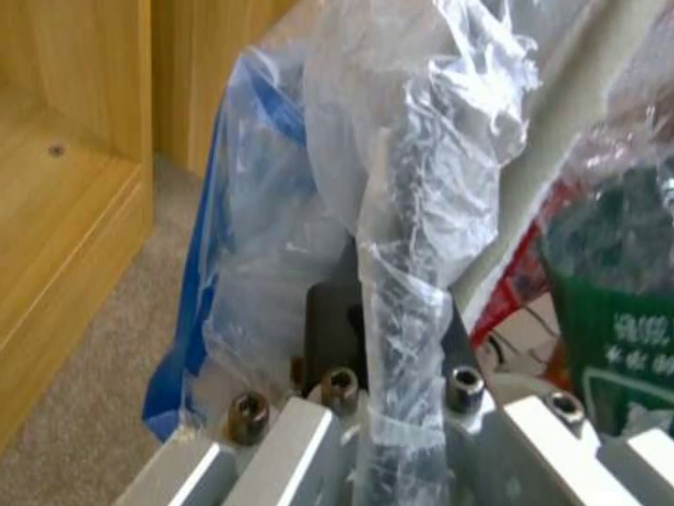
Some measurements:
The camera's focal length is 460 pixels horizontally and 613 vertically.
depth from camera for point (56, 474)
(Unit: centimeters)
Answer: 38.3
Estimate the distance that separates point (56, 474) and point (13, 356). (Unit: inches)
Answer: 3.5
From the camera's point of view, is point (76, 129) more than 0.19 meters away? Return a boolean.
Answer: true
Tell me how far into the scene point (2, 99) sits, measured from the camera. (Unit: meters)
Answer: 0.447
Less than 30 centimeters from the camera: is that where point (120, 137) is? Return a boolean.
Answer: false
